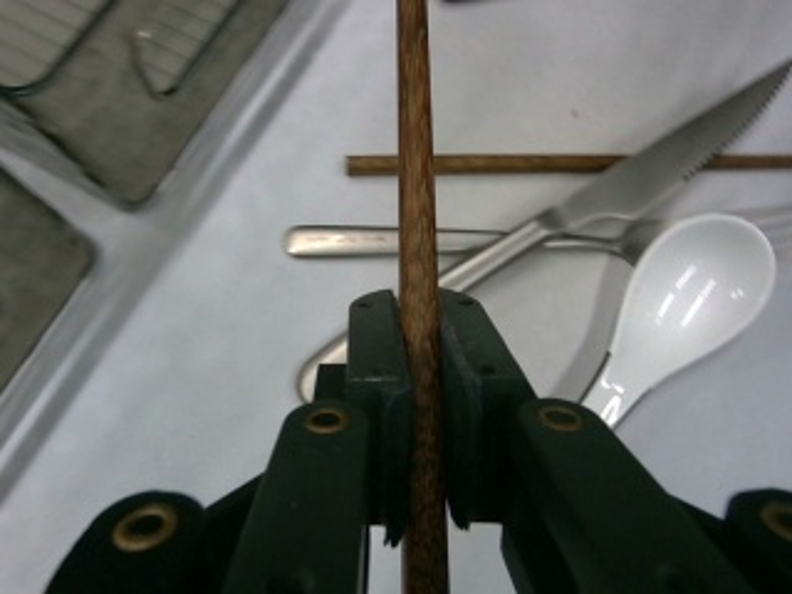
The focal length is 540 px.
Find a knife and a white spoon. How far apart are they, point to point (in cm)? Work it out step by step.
Knife: at (634, 186), depth: about 20.1 cm
White spoon: at (704, 278), depth: about 19.1 cm
Gap in the image plane: about 4.0 cm
Depth gap = 20.1 - 19.1 = 1.0 cm
Straight-line distance = sqrt(gap in the image plane^2 + depth gap^2) = sqrt(4.0^2 + 1.0^2) = 4.1 cm
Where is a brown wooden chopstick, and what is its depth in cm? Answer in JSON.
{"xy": [365, 164], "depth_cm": 21.4}
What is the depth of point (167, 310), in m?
0.202
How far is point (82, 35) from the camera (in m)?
0.144
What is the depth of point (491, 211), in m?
0.214
